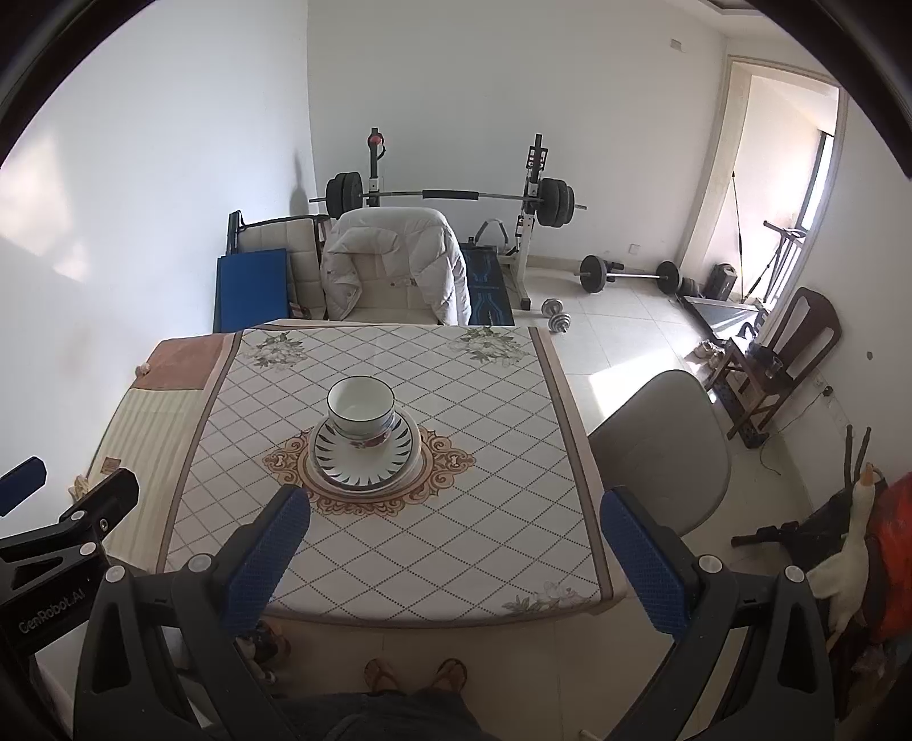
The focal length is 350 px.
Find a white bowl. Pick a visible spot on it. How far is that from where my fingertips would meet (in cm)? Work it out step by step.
Where the fingertips would meet: pixel (456, 484), depth ≈ 12.9 cm
White bowl: pixel (359, 402), depth ≈ 57.6 cm
Ahead = object depth - fingertip depth = 57.6 - 12.9 = 44.7 cm
Right of the fingertips ≈ -15.8 cm
Down from the fingertips ≈ -1.1 cm
Straight-line distance = √(ahead² + right² + down²) = √(44.7² + (-15.8)² + (-1.1)²) = 47.4 cm
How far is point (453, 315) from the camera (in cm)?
143.1
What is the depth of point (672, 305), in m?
2.487
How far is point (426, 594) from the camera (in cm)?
47.6
